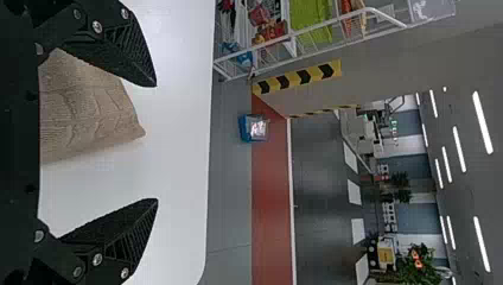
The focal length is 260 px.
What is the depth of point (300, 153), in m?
3.45
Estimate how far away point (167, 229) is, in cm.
33.6
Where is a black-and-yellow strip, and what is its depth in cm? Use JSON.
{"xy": [329, 70], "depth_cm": 207.6}
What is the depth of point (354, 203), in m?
6.46
